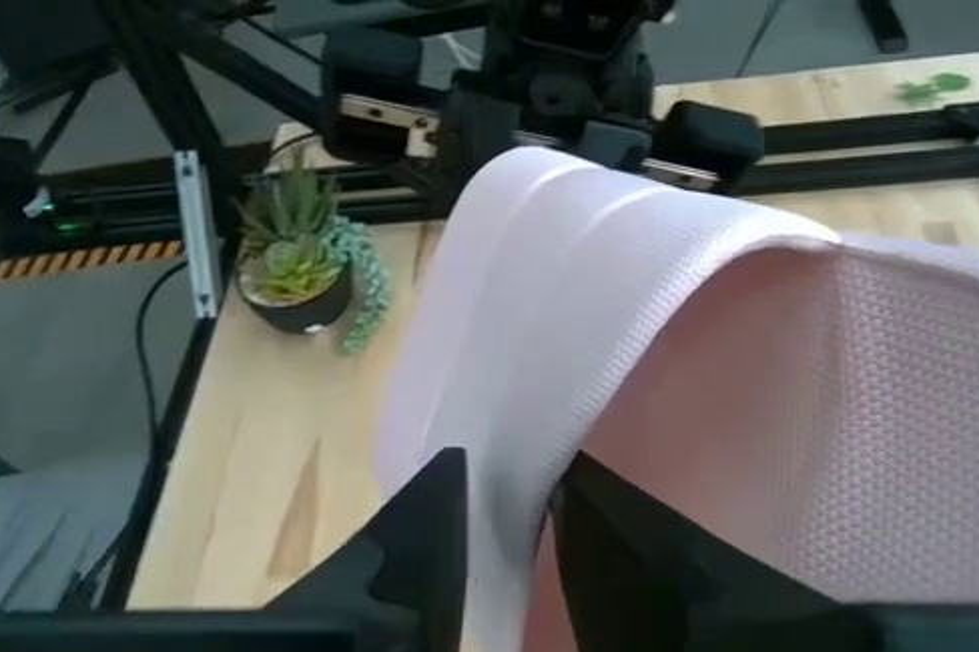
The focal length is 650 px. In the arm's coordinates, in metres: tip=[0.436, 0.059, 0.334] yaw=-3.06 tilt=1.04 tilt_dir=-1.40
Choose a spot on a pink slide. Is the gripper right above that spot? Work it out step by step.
Pink slide: pixel (819, 380)
Going straight down, the gripper lands at: (521, 477)
Offset right in the image ≈ 0.062 m
Offset up in the image ≈ 0.028 m
Image right, in the arm's axes = (cos(yaw), sin(yaw)) = (cos(-3.06), sin(-3.06)) = (-0.997, -0.082)
Image up, in the arm's axes = (-sin(yaw), cos(yaw)) = (0.082, -0.997)
Move = offset right × image right + offset up × image up = 0.062 × (-0.997, -0.082) + 0.028 × (0.082, -0.997) = (-0.060, -0.033) m
Goal = tip + move = (0.436, 0.059) + (-0.060, -0.033) = (0.376, 0.026) m
Length of the move = √((-0.060)² + (-0.033)²) = 0.068 m
Lined up (within 0.02 m)? 0.068 ≥ 0.02, so no
